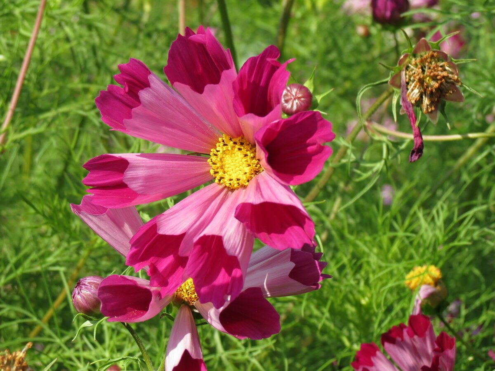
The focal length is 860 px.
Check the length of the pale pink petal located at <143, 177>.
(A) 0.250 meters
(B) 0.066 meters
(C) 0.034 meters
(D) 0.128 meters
C
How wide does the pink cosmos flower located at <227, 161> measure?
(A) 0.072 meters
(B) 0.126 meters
A
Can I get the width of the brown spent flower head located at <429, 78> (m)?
0.021 meters
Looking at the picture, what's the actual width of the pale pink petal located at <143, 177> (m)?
0.013 meters
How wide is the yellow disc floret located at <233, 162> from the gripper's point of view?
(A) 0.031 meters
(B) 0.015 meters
B
